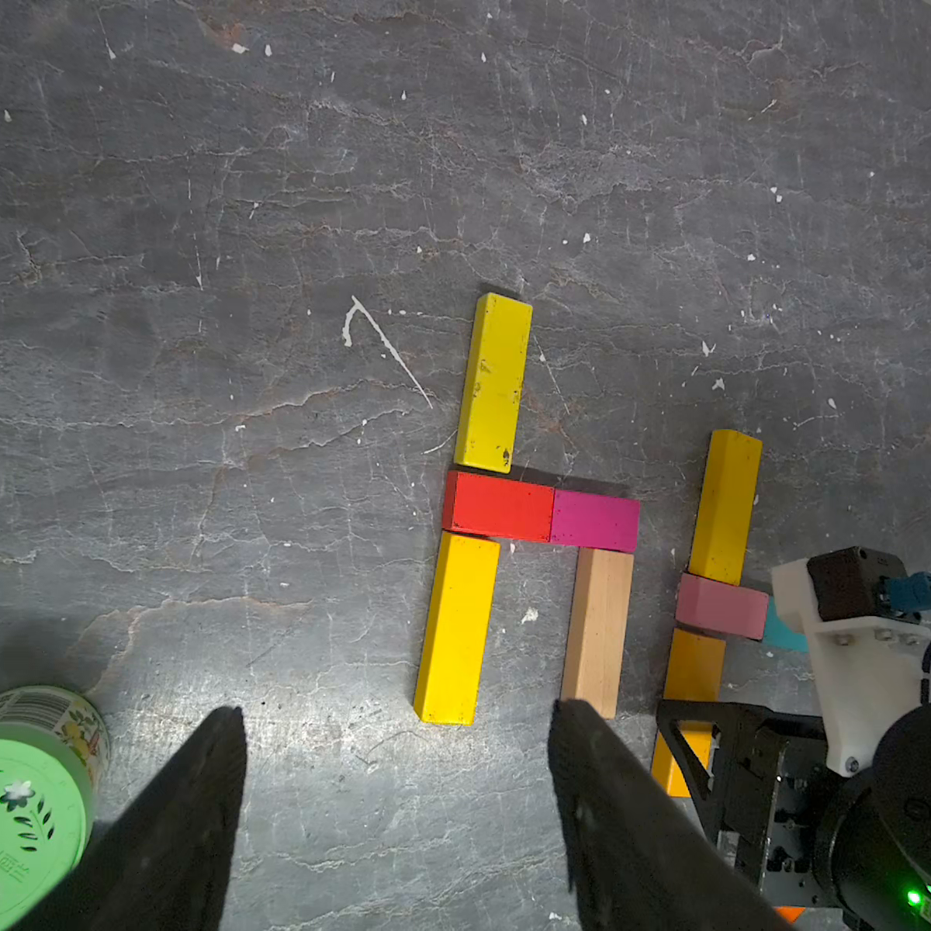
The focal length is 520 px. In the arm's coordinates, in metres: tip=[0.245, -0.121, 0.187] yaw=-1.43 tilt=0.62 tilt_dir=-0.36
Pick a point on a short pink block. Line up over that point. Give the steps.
Short pink block: pixel (595, 521)
Going straight down, the gripper lands at: (285, 580)
Gap right in the image ~ 0.172 m
Gap up in the image ~ 0.024 m
Image right, in the arm's axes = (cos(yaw), sin(yaw)) = (cos(-1.43), sin(-1.43)) = (0.140, -0.990)
Image up, in the arm's axes = (-sin(yaw), cos(yaw)) = (0.990, 0.140)
Move = gap right * image right + gap up * image up = 0.172 * (0.140, -0.990) + 0.024 * (0.990, 0.140) = (0.048, -0.167) m
New position = tip + move = (0.245, -0.121) + (0.048, -0.167) = (0.293, -0.288) m
Distance to move = sqrt(0.048**2 + (-0.167)**2) = 0.174 m
Lined up before moving (within 0.02 m)? 0.174 >= 0.02, so no
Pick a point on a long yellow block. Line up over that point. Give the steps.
Long yellow block: pixel (444, 703)
Going straight down, the gripper lands at: (285, 580)
Gap right in the image ~ 0.079 m
Gap up in the image ~ -0.061 m
Image right, in the arm's axes = (cos(yaw), sin(yaw)) = (cos(-1.43), sin(-1.43)) = (0.140, -0.990)
Image up, in the arm's axes = (-sin(yaw), cos(yaw)) = (0.990, 0.140)
Move = gap right * image right + gap up * image up = 0.079 * (0.140, -0.990) + (-0.061) * (0.990, 0.140) = (-0.049, -0.087) m
New position = tip + move = (0.245, -0.121) + (-0.049, -0.087) = (0.196, -0.208) m
Distance to move = sqrt((-0.049)**2 + (-0.087)**2) = 0.100 m
Lined up before moving (within 0.02 m)? 0.100 >= 0.02, so no
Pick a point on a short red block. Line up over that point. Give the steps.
Short red block: pixel (491, 506)
Going straight down, the gripper lands at: (285, 580)
Gap right in the image ~ 0.106 m
Gap up in the image ~ 0.033 m
Image right, in the arm's axes = (cos(yaw), sin(yaw)) = (cos(-1.43), sin(-1.43)) = (0.140, -0.990)
Image up, in the arm's axes = (-sin(yaw), cos(yaw)) = (0.990, 0.140)
Move = gap right * image right + gap up * image up = 0.106 * (0.140, -0.990) + 0.033 * (0.990, 0.140) = (0.048, -0.100) m
New position = tip + move = (0.245, -0.121) + (0.048, -0.100) = (0.293, -0.221) m
Distance to move = sqrt(0.048**2 + (-0.100)**2) = 0.111 m
Lined up before moving (within 0.02 m)? 0.111 >= 0.02, so no
